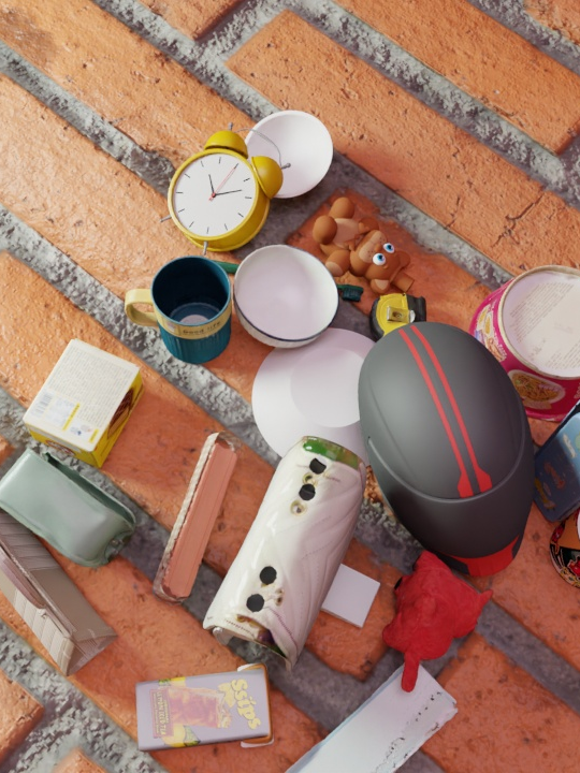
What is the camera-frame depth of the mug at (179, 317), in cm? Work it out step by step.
Edge pixels: (190, 255), (191, 364)
True span parallel to the image plane ≈ 11.7 cm
Apparent span = √((191 - 190)² + (364 - 255)²) = 109 px
Focal length ≈ 990 px
Distance = focal length · true span / apparent span = 990 · 11.7 / 109 = 106.3 cm
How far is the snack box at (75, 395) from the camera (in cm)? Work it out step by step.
Edge pixels: (105, 351), (55, 446)
True span parallel to the image plane ≈ 11.4 cm
Apparent span = √((105 - 55)² + (446 - 351)²) = 107 px
Distance = focal length · true span / apparent span = 990 · 11.4 / 107 = 105.5 cm
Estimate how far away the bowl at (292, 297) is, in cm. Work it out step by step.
Edge pixels: (233, 297), (339, 297)
True span parallel to the image plane ≈ 11.8 cm
Apparent span = 339 - 233 = 106 px
Distance = focal length · true span / apparent span = 990 · 11.8 / 106 = 110.2 cm
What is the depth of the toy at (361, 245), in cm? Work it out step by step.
Edge pixels: (325, 212), (404, 293)
True span parallel to the image plane ≈ 13.1 cm
Apparent span = √((404 - 325)² + (293 - 212)²) = 113 px
Distance = focal length · true span / apparent span = 990 · 13.1 / 113 = 114.8 cm
